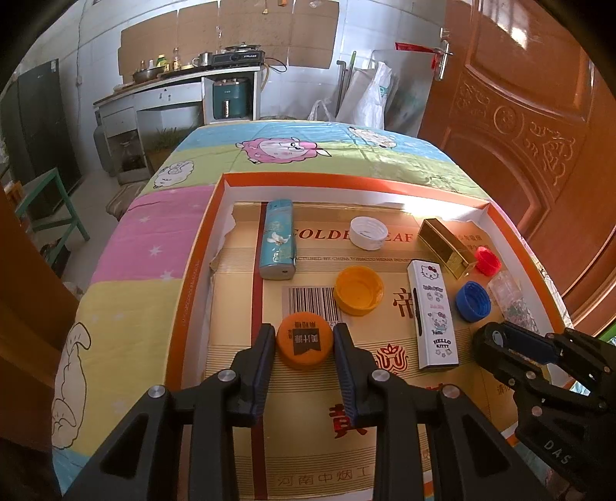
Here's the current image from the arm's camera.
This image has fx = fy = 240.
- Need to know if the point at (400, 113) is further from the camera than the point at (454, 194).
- yes
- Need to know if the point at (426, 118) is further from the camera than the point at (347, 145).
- yes
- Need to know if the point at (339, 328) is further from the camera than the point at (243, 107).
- no
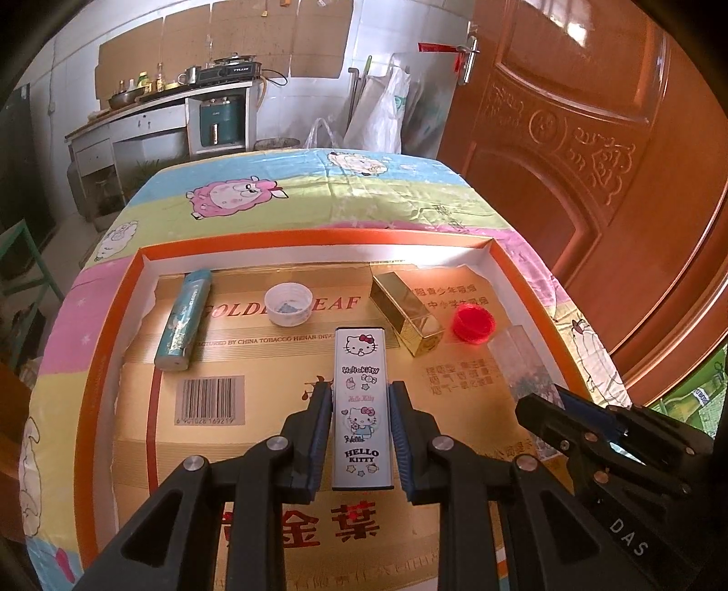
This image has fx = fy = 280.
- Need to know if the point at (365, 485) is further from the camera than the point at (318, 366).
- no
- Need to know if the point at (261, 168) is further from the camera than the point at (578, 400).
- yes
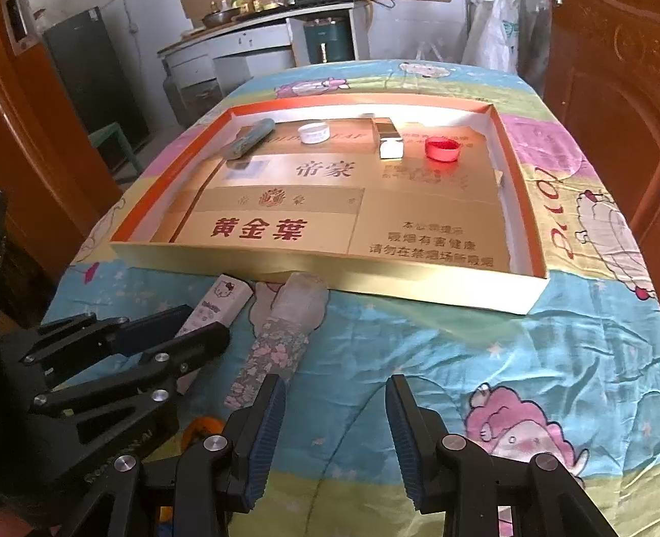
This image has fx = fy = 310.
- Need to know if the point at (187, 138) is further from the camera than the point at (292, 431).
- yes
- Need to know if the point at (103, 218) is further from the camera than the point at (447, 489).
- yes
